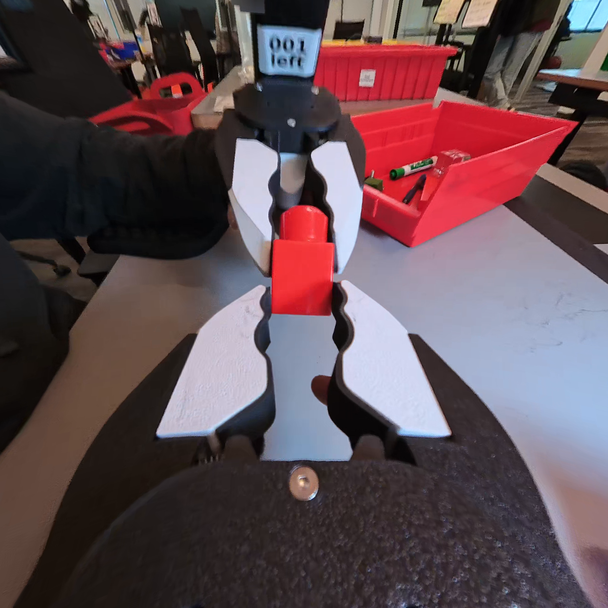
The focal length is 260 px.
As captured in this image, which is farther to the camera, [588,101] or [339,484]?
[588,101]

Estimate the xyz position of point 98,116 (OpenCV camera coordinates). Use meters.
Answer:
(-0.584, -0.534, 0.725)

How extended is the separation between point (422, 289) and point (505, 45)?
3.851 m

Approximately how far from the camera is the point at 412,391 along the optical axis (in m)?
0.072

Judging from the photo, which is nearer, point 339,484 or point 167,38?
point 339,484

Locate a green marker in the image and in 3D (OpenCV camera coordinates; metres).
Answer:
(413, 167), at (0.200, -0.250, 0.468)

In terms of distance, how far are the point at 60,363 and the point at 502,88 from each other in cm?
420.1

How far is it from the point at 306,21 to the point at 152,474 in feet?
0.736

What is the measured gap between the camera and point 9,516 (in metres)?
0.150

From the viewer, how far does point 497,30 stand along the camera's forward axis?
2268mm

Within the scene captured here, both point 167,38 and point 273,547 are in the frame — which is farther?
point 167,38

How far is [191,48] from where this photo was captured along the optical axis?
3.612 metres

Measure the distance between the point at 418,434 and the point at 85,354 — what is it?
0.274m

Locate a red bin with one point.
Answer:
[493, 197]

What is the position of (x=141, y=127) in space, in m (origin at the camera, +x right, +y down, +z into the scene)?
(-0.386, -0.418, 0.604)

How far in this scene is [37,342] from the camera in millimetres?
205

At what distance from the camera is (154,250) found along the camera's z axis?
311 mm

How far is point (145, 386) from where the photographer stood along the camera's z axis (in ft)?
0.241

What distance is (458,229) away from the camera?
35.8 cm
